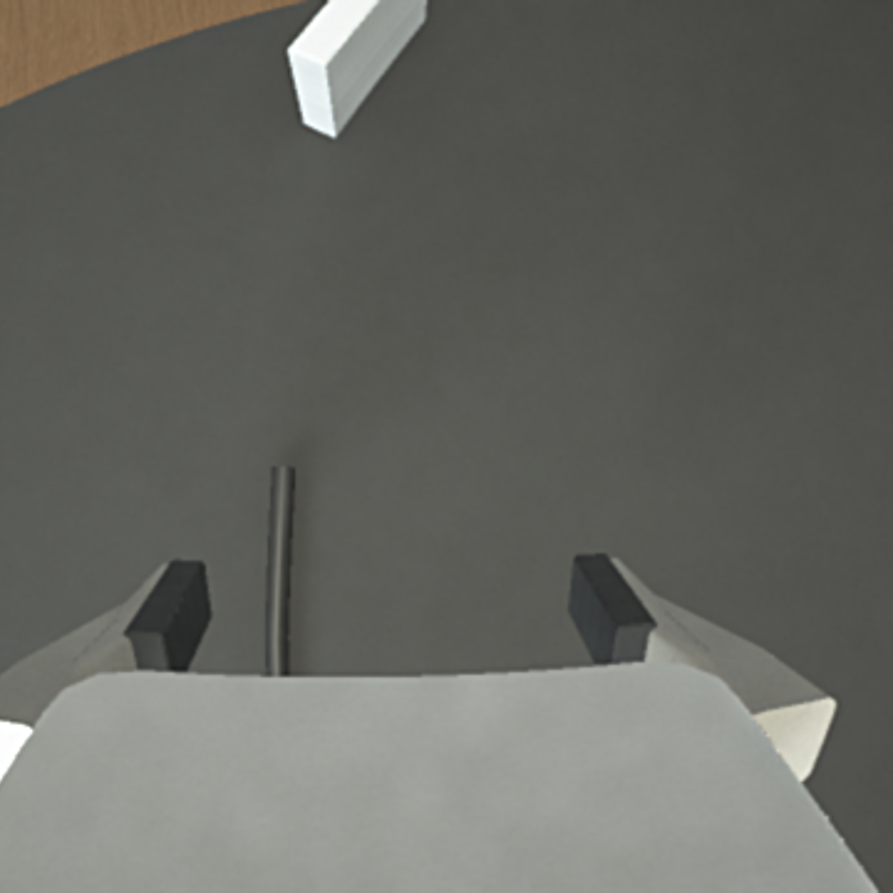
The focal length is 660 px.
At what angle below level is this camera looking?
84 deg
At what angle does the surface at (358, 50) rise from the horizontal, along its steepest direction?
90 deg
